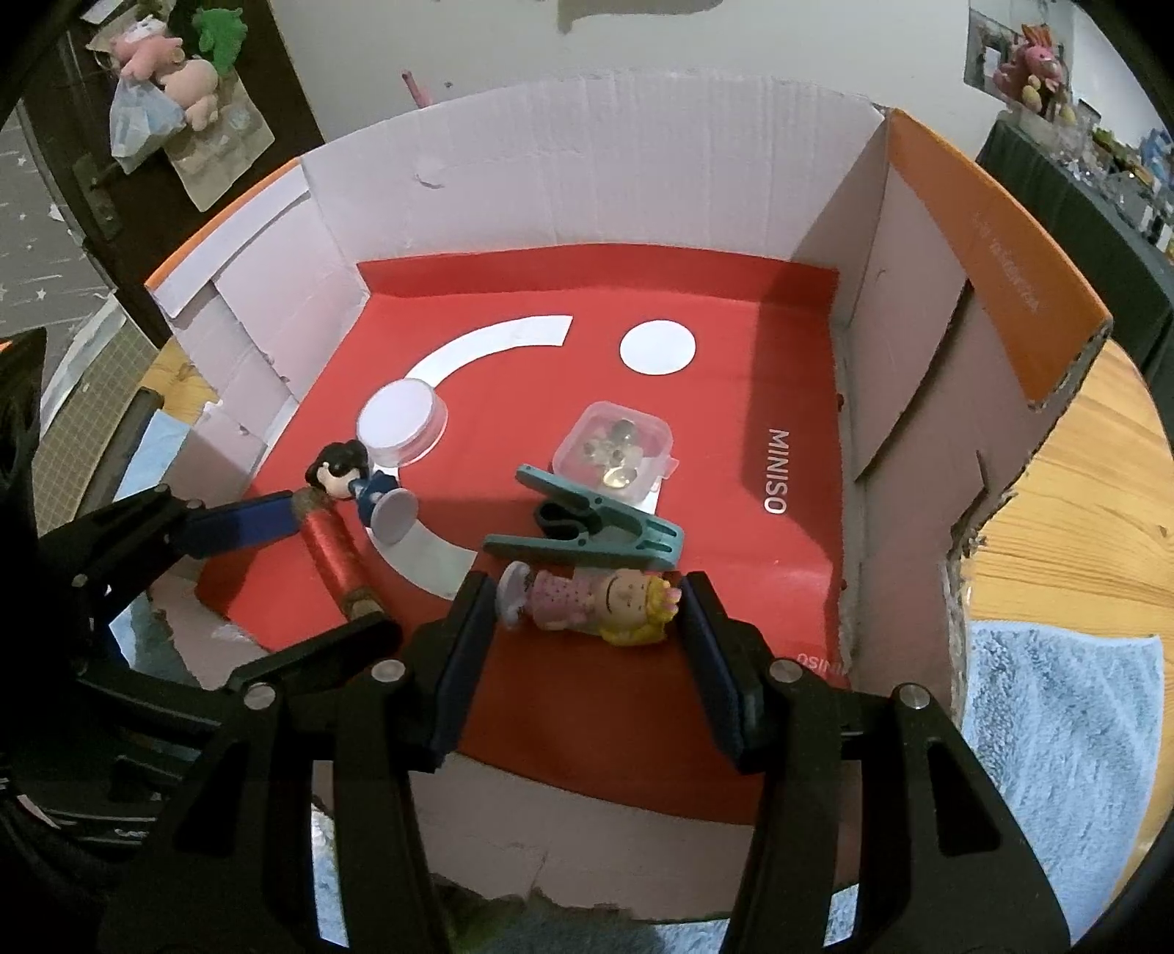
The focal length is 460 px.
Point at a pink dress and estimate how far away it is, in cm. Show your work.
Pixel: (556, 601)
Opposite edges: (527, 599), (590, 599)
Size in pixels = 590 - 527 = 63 px
True size ≈ 1.8 cm
Depth = focal length * true size / size in pixels = 460 * 1.8 / 63 = 13.1 cm
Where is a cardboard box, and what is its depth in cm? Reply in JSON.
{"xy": [588, 166], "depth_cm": 15.9}
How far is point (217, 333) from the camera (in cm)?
15.5
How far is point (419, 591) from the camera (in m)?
0.14
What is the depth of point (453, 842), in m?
0.10
